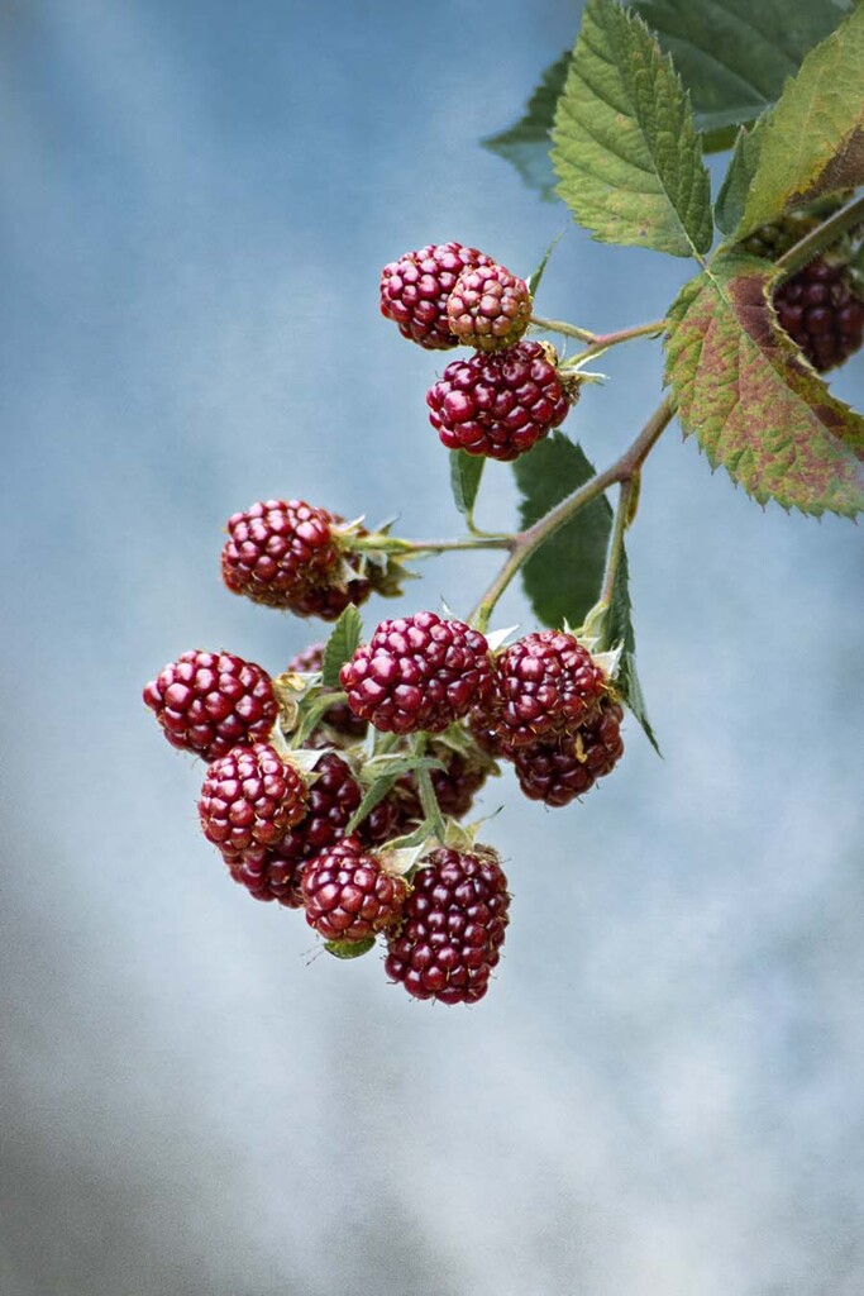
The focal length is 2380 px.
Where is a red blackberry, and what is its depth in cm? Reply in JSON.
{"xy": [450, 927], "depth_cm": 31.9}
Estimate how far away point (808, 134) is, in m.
0.295
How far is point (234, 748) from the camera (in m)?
0.315
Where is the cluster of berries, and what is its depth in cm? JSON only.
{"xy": [397, 689], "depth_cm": 29.6}
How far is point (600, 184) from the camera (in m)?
0.311
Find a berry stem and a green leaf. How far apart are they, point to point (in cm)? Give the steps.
Berry stem: pixel (574, 505), depth ≈ 32.1 cm
Green leaf: pixel (629, 654), depth ≈ 31.7 cm
Difference in the image plane ≈ 2.1 cm
Depth difference = 32.1 - 31.7 = 0.4 cm
Distance = sqrt(difference in the image plane^2 + depth difference^2) = sqrt(2.1^2 + 0.4^2) = 2.1 cm
